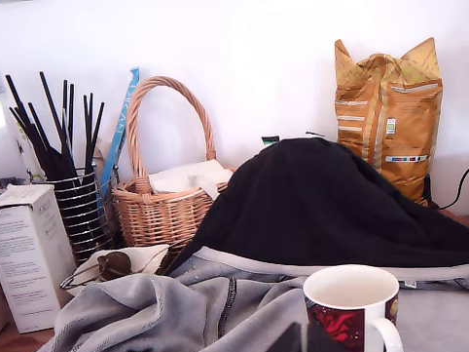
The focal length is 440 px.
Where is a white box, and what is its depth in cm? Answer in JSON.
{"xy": [26, 253], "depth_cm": 48.9}
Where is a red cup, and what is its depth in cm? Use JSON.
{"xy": [351, 318], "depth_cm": 36.1}
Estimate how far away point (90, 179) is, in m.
0.61
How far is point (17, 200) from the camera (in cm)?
48.4
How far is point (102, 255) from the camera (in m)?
0.56
